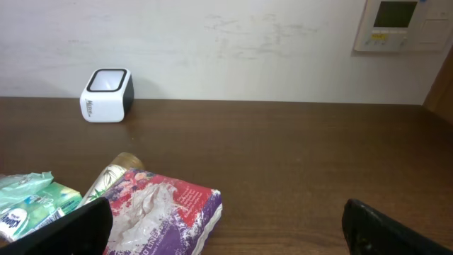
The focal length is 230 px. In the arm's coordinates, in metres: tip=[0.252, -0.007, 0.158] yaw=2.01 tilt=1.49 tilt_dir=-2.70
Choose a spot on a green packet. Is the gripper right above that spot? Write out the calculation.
Green packet: pixel (55, 200)
Going straight down, the gripper lands: below the picture
Error right in the picture ≈ -0.202 m
Error up in the picture ≈ 0.127 m
Picture right, in the arm's axes = (cos(yaw), sin(yaw)) = (cos(2.01), sin(2.01)) = (-0.425, 0.905)
Picture up, in the arm's axes = (-sin(yaw), cos(yaw)) = (-0.905, -0.425)
Move = error right × picture right + error up × picture up = -0.202 × (-0.425, 0.905) + 0.127 × (-0.905, -0.425) = (-0.029, -0.237) m
Goal = tip + move = (0.252, -0.007) + (-0.029, -0.237) = (0.223, -0.244) m
Length of the move = √((-0.029)² + (-0.237)²) = 0.239 m
Lined up (within 0.02 m)? 0.239 ≥ 0.02, so no
